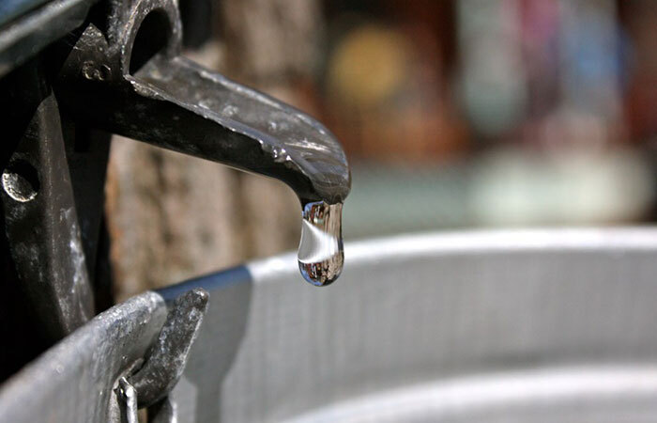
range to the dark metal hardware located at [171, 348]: 0.16 m
